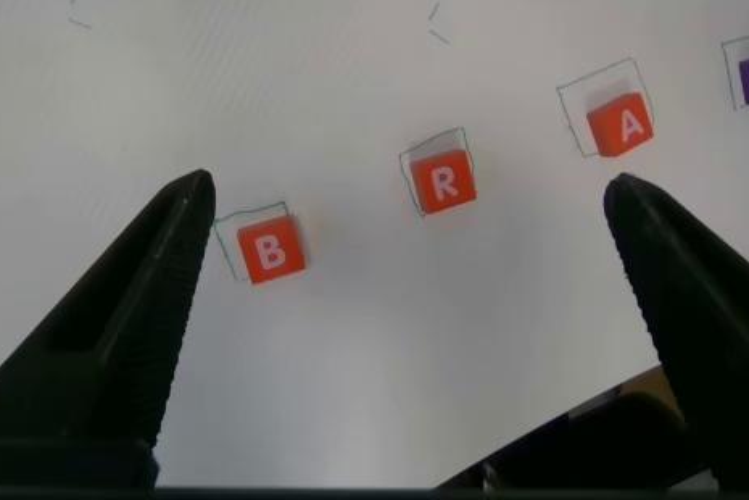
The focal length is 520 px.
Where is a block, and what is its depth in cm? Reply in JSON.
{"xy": [269, 241], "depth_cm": 27.3}
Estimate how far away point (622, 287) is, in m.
0.343
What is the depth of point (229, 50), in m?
0.270
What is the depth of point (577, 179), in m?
0.324
